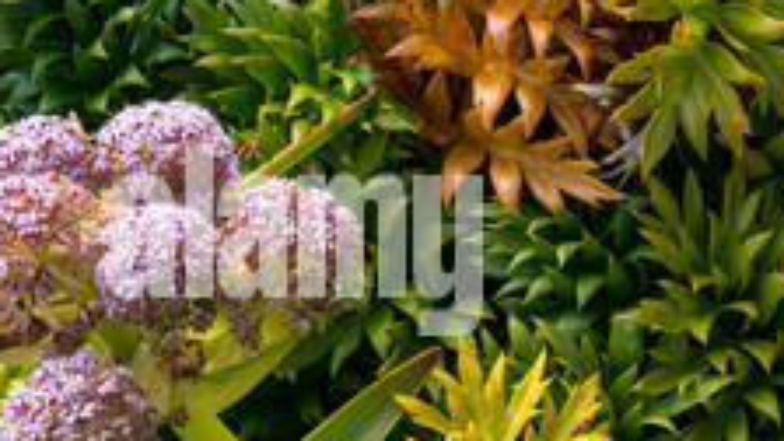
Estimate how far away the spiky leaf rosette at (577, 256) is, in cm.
93.3
